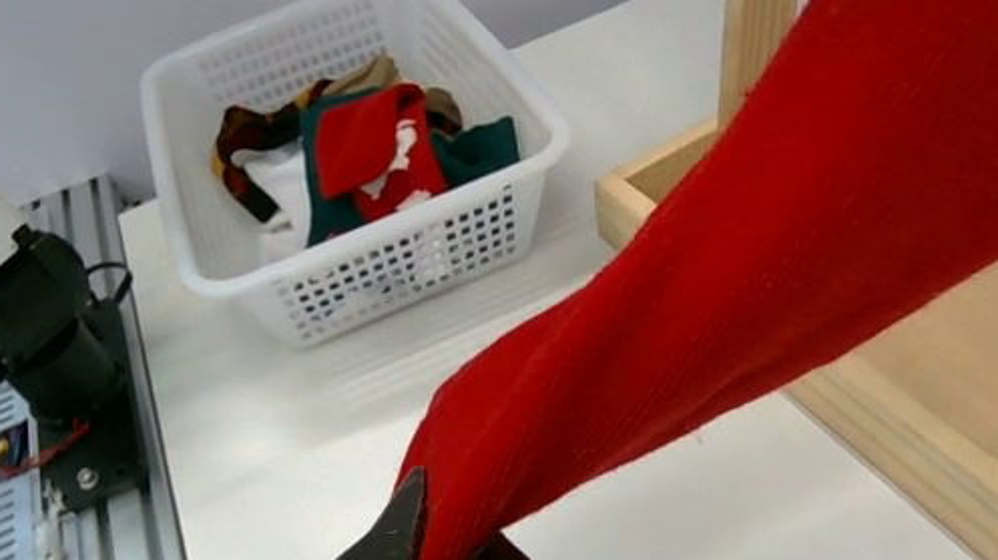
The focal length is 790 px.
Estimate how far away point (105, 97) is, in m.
0.735
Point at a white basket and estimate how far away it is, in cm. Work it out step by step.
Location: (348, 280)
Endpoints: (166, 230), (530, 80)
Apparent span = √((530 - 166)² + (230 - 80)²) = 394 px
Actual span ≈ 26.4 cm
Depth = focal length × actual span / apparent span = 790 × 26.4 / 394 = 52.9 cm
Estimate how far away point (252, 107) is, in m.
0.716
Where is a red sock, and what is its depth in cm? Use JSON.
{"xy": [800, 249], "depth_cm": 9.7}
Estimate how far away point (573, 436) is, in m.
0.100
